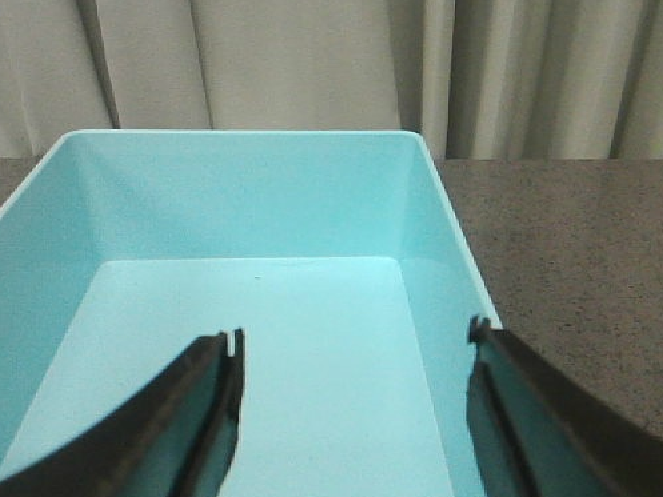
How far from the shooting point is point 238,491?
1.060 ft

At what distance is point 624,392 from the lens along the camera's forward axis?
382mm

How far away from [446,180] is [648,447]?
0.559 m

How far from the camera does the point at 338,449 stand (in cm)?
34.4

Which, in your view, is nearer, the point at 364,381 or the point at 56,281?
the point at 364,381

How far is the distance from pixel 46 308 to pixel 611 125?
0.548 meters

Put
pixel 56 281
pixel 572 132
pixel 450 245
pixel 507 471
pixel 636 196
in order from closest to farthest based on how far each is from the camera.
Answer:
1. pixel 507 471
2. pixel 450 245
3. pixel 56 281
4. pixel 636 196
5. pixel 572 132

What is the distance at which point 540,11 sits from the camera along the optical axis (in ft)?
2.007

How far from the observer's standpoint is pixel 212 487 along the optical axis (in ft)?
0.342

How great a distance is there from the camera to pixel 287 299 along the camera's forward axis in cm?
45.3

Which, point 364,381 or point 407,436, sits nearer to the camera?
point 407,436

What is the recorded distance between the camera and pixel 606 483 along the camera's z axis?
71 mm

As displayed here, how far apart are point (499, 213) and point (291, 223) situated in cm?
19.7

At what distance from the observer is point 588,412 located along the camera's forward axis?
86 millimetres

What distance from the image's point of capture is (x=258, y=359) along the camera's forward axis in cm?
40.1

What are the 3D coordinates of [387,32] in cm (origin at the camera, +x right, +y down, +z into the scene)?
(5.2, -19.9, 59.4)

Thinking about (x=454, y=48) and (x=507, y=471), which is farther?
(x=454, y=48)

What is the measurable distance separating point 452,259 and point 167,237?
23.5cm

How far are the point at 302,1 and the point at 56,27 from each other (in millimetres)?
211

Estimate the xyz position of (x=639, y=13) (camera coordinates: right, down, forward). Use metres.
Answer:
(0.289, -0.220, 0.600)

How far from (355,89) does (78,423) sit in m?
0.386

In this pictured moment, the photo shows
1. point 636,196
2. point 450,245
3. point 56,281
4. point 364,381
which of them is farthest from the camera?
point 636,196

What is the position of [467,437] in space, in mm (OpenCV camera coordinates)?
(63, 87, 305)
